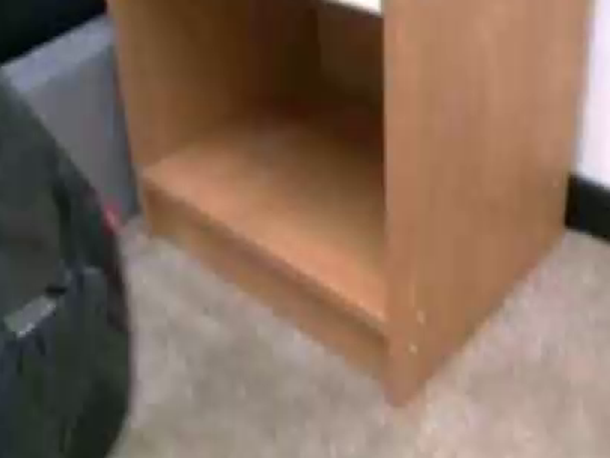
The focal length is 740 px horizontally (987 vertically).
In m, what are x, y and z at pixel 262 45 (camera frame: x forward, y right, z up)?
(0.976, -0.054, 0.177)

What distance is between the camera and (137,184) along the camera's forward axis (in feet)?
2.928

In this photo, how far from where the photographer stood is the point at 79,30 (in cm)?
86.9

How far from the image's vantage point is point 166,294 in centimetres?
82.5

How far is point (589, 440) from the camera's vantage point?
0.624m

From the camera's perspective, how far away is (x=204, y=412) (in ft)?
2.260

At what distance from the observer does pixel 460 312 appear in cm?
71.2

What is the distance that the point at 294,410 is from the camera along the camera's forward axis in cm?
68.2

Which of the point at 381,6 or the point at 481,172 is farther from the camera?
the point at 481,172

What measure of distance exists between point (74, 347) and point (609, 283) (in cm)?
76.4

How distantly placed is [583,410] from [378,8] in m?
0.333

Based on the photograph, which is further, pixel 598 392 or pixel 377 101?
pixel 377 101

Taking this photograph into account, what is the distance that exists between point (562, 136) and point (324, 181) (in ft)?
0.865

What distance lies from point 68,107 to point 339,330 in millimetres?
359

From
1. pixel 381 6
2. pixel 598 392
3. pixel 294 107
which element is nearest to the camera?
pixel 381 6

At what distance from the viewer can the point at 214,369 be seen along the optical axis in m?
0.733

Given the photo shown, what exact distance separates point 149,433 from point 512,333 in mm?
365

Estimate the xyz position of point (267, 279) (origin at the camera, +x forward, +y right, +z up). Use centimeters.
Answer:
(78.2, -3.9, -4.2)

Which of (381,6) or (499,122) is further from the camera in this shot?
(499,122)

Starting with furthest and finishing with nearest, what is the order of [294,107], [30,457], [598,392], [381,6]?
[294,107] → [598,392] → [381,6] → [30,457]

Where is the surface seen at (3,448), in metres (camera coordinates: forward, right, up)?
(0.093, -0.038, -0.021)

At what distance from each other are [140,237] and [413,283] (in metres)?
0.405

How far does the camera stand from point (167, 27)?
86.5 centimetres
